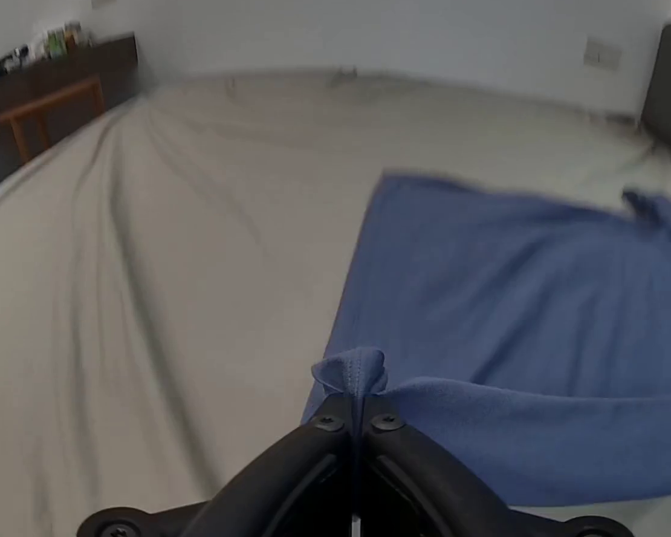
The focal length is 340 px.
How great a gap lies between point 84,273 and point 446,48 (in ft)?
4.257

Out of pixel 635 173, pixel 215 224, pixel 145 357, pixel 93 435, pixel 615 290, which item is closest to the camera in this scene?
pixel 93 435

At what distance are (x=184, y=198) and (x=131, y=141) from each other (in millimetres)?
373

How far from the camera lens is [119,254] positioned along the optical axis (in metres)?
0.368

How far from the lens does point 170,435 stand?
8.51 inches

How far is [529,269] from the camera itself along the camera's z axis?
1.088 ft

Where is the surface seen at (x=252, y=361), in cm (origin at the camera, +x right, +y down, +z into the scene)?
(-6.8, 7.6, 27.1)

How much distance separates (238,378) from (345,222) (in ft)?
0.759

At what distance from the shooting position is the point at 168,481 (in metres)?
0.191

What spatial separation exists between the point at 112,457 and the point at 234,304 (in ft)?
0.574

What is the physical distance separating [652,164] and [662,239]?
1.814ft

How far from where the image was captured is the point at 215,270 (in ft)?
1.154

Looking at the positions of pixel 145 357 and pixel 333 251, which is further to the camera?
pixel 333 251

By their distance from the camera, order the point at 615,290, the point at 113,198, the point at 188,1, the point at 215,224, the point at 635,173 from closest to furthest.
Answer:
the point at 615,290 < the point at 215,224 < the point at 113,198 < the point at 635,173 < the point at 188,1

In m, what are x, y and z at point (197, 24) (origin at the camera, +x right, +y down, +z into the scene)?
(-0.603, -1.002, 1.127)

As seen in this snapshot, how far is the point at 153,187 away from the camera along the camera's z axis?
494mm

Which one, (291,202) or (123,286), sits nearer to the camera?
(123,286)

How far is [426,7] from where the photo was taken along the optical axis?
970 millimetres

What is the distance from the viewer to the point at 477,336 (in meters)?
0.276

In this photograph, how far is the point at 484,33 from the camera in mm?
985

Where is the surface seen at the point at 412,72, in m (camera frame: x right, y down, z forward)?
(0.286, -0.745, 1.147)

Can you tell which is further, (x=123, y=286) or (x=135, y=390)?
(x=123, y=286)

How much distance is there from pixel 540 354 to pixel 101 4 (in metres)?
2.028
